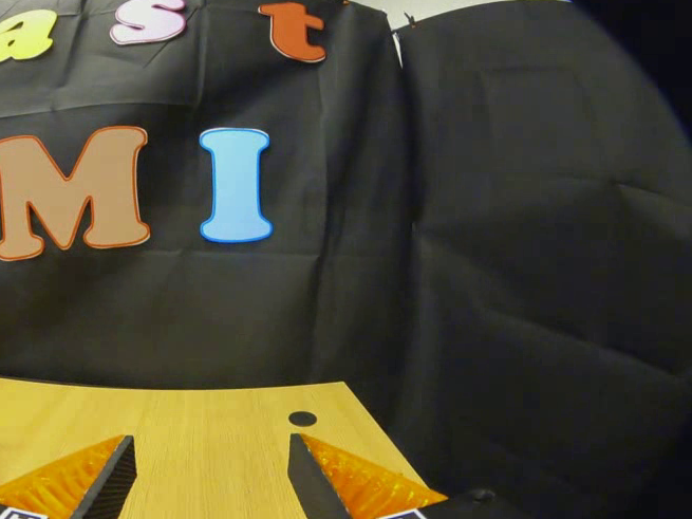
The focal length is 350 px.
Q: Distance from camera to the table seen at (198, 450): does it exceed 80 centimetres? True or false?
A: false
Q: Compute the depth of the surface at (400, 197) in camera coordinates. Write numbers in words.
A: eighty-seven centimetres
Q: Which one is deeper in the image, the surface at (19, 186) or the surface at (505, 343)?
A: the surface at (505, 343)
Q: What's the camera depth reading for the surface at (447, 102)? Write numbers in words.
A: eighty-five centimetres
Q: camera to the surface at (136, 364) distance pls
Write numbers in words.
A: sixty centimetres
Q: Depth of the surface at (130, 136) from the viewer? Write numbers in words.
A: fifty-six centimetres
